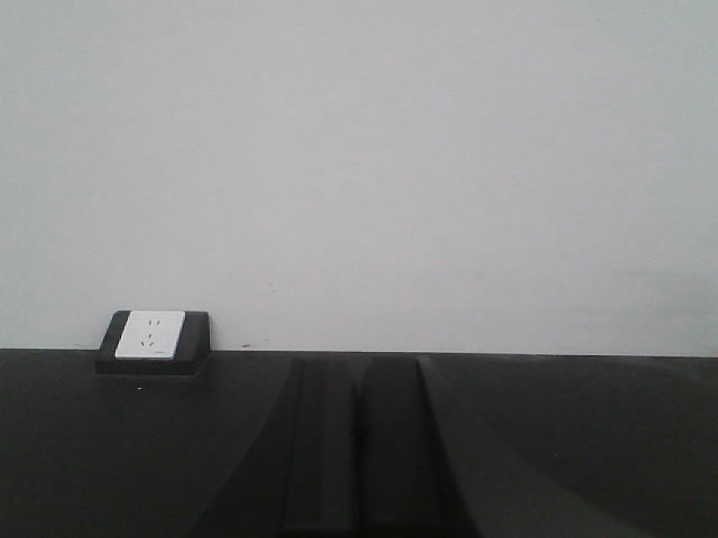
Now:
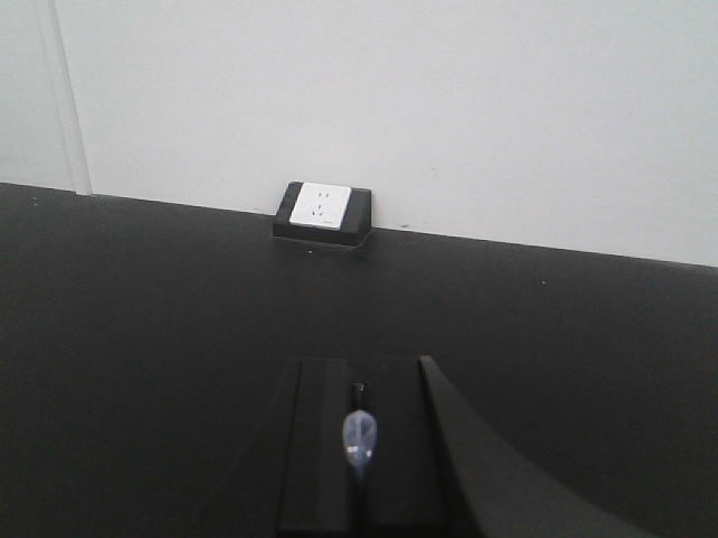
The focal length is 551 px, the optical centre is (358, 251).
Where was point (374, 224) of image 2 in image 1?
[213, 348]
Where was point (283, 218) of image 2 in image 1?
[107, 352]
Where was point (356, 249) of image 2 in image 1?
[193, 378]
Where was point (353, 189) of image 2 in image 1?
[188, 313]
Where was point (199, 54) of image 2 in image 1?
[3, 184]
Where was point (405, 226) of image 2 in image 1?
[246, 346]
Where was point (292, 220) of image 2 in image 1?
[118, 354]
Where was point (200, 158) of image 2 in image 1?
[6, 294]
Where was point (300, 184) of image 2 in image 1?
[126, 313]
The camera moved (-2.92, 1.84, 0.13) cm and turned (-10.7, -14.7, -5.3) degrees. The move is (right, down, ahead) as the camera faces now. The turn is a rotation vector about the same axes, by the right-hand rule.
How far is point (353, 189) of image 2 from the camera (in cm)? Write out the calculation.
Same point in image 1: (188, 313)
Lens distortion: small
With the camera's turn undone = (188, 313) rotated by (10.7, 14.7, 5.3) degrees = (335, 200)
Parallax in x = 335 - 353 = -18 px
Pixels from centre = 335 - 358 = -23 px
Depth = (focal length × move right - pixels from centre × move ahead) / parallax = (551 × (-2.92) - (-23) × 0.13) / (-18) = (-1608.92 - (-2.99)) / (-18) = -1605.93 / (-18) = 89.2 cm
